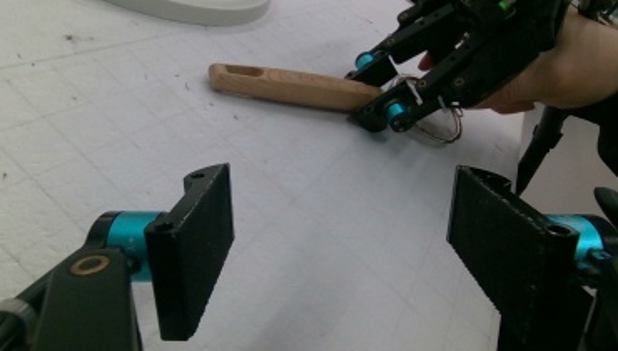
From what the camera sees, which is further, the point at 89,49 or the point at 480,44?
the point at 480,44

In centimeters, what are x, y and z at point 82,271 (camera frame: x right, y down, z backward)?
(-3.9, 1.6, -6.2)

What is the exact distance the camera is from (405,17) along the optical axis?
0.26 meters

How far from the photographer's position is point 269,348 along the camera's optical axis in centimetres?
12.8

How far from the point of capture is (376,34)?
1.299 feet

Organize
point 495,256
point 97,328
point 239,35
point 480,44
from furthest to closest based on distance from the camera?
point 239,35
point 480,44
point 495,256
point 97,328

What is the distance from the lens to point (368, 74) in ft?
0.85

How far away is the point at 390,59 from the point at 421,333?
18.4 cm

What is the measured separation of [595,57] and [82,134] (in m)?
0.30

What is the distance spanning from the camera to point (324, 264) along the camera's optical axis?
0.16 metres

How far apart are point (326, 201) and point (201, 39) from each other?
5.29 inches

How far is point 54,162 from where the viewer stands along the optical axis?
0.13 m

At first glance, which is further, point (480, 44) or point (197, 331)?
point (480, 44)

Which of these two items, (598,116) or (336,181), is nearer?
(336,181)

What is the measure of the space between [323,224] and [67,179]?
10.9cm

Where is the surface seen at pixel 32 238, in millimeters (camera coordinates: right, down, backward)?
(-89, 20, -115)

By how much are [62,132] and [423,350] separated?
0.577 ft

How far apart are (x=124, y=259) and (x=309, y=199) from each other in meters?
0.12

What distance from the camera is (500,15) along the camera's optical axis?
0.682ft

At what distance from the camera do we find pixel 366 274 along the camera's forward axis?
0.17 meters

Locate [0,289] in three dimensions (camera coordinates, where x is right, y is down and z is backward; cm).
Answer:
(-8.8, 3.3, -10.3)

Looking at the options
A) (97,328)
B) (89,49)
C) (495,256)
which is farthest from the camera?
(89,49)

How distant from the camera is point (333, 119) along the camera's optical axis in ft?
0.80
